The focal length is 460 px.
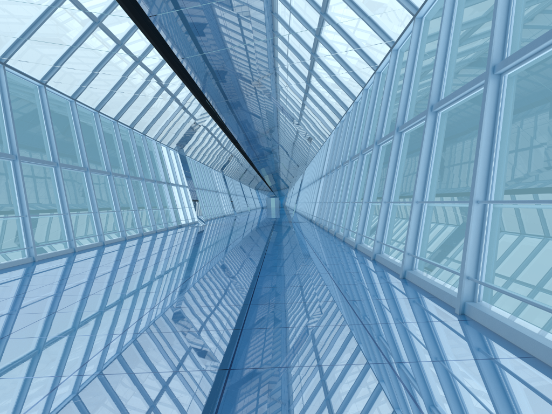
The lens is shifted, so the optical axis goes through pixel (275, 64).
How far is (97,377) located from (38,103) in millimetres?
37992

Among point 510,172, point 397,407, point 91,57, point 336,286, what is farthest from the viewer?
point 510,172

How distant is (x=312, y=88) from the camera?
13.1 metres

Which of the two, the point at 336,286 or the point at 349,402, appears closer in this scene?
the point at 349,402

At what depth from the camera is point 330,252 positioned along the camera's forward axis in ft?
30.2

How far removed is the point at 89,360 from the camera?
10.4ft

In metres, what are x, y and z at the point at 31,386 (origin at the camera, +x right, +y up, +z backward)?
(-1.47, -1.93, -2.74)

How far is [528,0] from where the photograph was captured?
40.9m

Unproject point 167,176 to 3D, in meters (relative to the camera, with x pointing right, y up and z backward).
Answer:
(-9.64, -9.92, -40.51)

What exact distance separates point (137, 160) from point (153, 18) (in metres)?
15.2

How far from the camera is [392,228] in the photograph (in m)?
19.2

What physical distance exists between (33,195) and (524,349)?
3490cm

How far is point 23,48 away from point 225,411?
861cm

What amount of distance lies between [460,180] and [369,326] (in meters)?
24.7

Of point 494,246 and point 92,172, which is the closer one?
point 92,172

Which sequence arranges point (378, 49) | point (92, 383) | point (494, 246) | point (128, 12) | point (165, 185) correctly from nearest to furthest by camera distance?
point (92, 383) < point (128, 12) < point (378, 49) < point (165, 185) < point (494, 246)

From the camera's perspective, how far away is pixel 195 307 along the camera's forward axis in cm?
470

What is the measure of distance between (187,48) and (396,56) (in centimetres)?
543

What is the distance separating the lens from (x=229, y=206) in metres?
42.2

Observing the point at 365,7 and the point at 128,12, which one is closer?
the point at 128,12

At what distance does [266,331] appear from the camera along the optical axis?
371cm

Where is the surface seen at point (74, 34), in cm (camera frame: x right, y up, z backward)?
(-336, 51, -760)

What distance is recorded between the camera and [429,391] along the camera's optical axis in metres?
2.44
